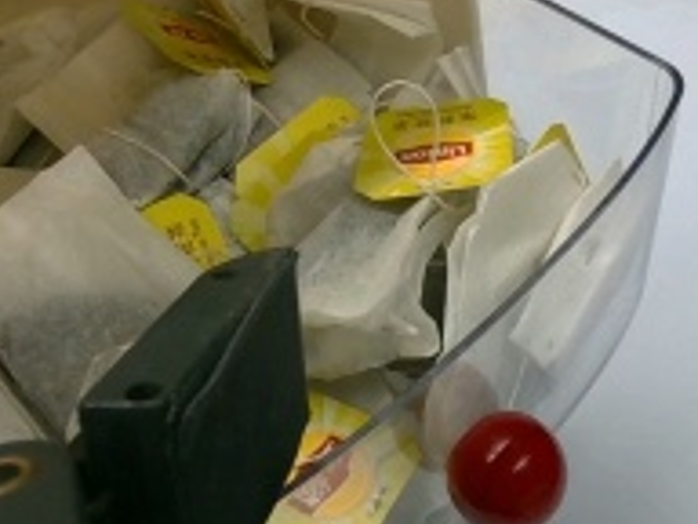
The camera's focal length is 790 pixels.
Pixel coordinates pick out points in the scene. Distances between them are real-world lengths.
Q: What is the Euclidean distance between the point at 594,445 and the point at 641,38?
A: 23.8 centimetres
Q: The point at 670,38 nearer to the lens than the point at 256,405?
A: no
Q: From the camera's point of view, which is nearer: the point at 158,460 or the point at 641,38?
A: the point at 158,460
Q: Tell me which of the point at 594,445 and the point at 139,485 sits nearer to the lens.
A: the point at 139,485
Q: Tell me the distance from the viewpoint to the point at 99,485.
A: 7.2 centimetres
